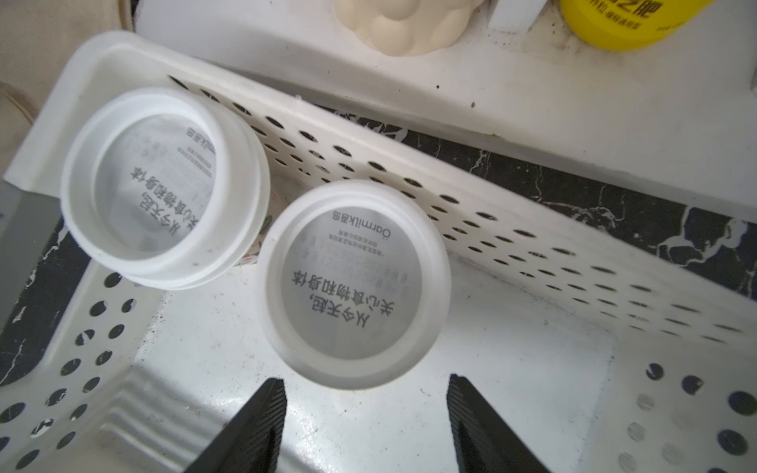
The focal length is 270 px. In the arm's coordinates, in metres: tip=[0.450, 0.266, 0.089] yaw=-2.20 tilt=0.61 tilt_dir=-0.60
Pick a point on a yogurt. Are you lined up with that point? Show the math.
Yogurt: at (353, 282)
Going straight down, the gripper lands at: (371, 346)
Gap right in the image ~ -0.006 m
Gap up in the image ~ 0.035 m
Image right, in the arm's axes = (cos(yaw), sin(yaw)) = (cos(-2.20), sin(-2.20)) = (-0.589, -0.808)
Image up, in the arm's axes = (-sin(yaw), cos(yaw)) = (0.808, -0.589)
Move = gap right * image right + gap up * image up = -0.006 * (-0.589, -0.808) + 0.035 * (0.808, -0.589) = (0.032, -0.016) m
Goal = tip + move = (0.450, 0.266) + (0.032, -0.016) = (0.482, 0.250) m
Distance to move = sqrt(0.032**2 + (-0.016)**2) = 0.036 m
Lined up (within 0.02 m)? 0.036 >= 0.02, so no
